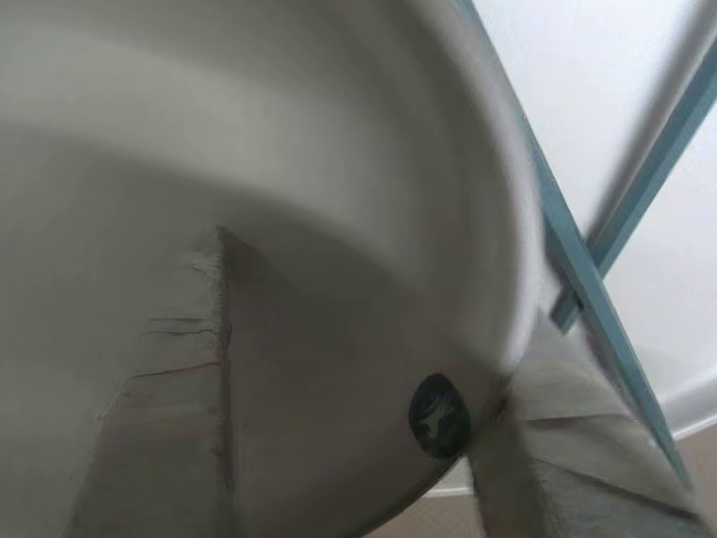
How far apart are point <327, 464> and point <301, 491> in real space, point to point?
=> 0.008 m
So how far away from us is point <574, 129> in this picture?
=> 0.136 m
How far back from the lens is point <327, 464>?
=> 0.120 m
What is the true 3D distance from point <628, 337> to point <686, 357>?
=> 0.022 m
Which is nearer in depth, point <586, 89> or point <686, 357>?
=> point <586, 89>
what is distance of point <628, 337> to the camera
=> 0.176 m
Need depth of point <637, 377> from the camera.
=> 0.176 m
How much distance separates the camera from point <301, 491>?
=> 0.120 m
